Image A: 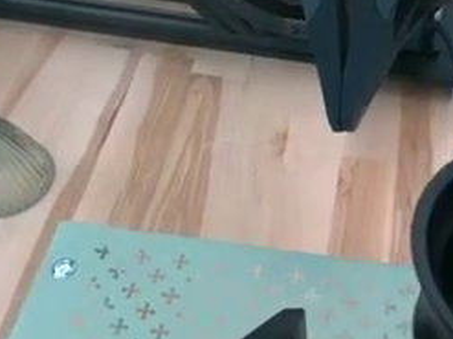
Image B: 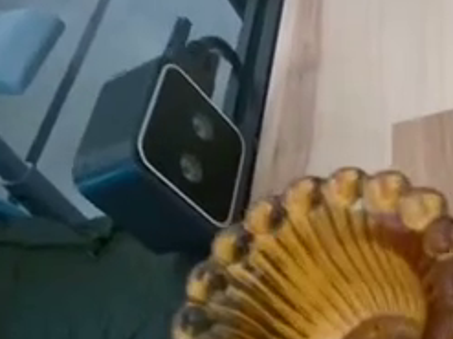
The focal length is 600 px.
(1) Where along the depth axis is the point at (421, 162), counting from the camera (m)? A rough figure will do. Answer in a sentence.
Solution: It's 0.18 metres away.
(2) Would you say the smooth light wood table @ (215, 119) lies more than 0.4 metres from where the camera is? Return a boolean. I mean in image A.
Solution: True
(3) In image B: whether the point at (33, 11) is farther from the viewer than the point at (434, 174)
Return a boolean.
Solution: True
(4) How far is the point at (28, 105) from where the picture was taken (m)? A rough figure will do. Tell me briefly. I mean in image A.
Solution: Looks like 0.51 metres.
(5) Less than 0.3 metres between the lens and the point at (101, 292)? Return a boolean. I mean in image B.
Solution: False
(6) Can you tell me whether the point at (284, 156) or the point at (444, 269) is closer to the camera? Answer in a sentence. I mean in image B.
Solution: The point at (444, 269) is in front.
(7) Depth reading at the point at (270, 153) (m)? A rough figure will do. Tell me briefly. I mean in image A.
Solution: Around 0.46 metres.
